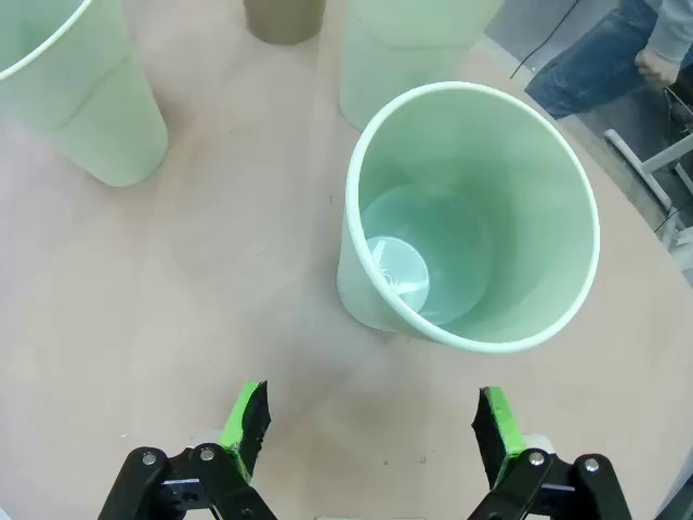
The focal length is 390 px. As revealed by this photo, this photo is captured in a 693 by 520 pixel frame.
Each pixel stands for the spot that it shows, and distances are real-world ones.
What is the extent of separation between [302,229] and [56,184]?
0.210 metres

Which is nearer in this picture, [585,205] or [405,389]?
[585,205]

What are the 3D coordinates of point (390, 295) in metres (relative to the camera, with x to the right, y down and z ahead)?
(0.011, 0.005, 0.100)

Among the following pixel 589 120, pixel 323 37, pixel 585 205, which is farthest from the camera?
pixel 589 120

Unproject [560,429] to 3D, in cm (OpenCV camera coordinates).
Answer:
(17.2, 12.5, 26.3)

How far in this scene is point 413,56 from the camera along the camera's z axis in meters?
0.181

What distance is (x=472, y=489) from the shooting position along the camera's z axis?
250 millimetres

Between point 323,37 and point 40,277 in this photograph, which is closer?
point 40,277

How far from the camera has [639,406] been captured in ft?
0.904

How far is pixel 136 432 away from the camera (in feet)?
0.756

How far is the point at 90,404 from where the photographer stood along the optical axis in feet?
0.750

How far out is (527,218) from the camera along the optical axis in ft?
0.486

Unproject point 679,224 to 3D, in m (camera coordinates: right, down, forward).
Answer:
(1.689, -0.250, 1.444)

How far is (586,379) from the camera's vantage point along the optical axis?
0.272m

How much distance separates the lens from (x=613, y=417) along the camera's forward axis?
271mm

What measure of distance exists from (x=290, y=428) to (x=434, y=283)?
0.136 m

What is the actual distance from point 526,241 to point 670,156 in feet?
5.919

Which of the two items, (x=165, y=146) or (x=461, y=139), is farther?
(x=165, y=146)

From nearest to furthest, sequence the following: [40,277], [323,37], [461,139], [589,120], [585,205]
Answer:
1. [585,205]
2. [461,139]
3. [40,277]
4. [323,37]
5. [589,120]

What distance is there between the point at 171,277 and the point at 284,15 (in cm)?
21.6

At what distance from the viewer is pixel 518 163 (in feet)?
0.447

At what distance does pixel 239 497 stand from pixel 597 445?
1.065 feet

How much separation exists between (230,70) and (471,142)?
0.757 ft
